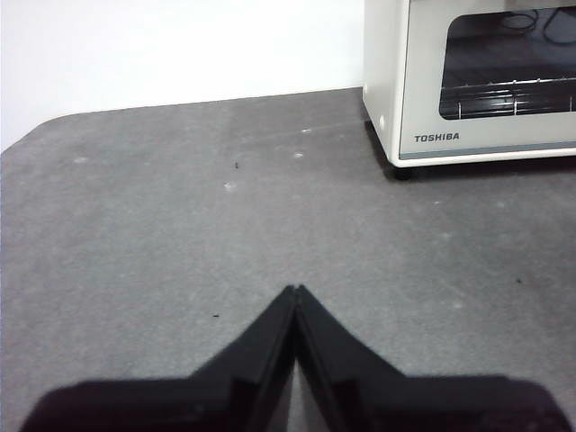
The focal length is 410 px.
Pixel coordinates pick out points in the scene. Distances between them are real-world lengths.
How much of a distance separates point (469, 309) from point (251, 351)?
0.724 feet

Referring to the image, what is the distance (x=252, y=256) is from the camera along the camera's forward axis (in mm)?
331

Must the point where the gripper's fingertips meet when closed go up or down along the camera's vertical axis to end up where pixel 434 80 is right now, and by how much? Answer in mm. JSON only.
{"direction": "up", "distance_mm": 147}

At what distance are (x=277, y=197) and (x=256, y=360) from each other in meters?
0.325

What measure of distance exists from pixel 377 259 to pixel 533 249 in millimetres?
119

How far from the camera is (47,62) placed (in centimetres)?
64.0

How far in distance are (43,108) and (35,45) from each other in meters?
0.099

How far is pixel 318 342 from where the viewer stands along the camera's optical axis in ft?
0.302

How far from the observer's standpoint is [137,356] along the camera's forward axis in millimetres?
255

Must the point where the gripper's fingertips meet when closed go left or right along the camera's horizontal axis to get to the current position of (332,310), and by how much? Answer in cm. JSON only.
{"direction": "right", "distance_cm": 2.4}

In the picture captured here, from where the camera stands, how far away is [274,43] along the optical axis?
64.6 cm

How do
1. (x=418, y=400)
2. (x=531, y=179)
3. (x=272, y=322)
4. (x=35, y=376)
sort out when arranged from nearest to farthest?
1. (x=418, y=400)
2. (x=272, y=322)
3. (x=35, y=376)
4. (x=531, y=179)

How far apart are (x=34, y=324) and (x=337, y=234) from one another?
9.18 inches

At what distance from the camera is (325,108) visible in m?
0.614

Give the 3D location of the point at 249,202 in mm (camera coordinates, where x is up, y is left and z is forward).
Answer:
(14, 44, 401)

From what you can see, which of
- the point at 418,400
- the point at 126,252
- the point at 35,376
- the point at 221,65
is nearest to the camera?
the point at 418,400

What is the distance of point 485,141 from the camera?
382 millimetres

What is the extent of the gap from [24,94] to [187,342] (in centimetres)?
61.0

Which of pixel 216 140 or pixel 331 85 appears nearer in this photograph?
pixel 216 140

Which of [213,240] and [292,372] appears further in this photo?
[213,240]

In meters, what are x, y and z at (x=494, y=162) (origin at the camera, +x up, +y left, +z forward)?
(0.058, -0.212, 0.436)

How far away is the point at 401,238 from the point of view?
13.25 inches

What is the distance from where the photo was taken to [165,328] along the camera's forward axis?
27.3cm

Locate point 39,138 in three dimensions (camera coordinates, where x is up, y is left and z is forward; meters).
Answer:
(0.114, 0.370, 0.595)

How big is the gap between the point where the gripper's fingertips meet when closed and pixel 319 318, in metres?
0.019

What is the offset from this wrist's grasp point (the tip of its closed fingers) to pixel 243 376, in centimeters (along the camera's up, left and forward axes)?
(-0.1, 1.1, -4.4)

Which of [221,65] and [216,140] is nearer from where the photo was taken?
[216,140]
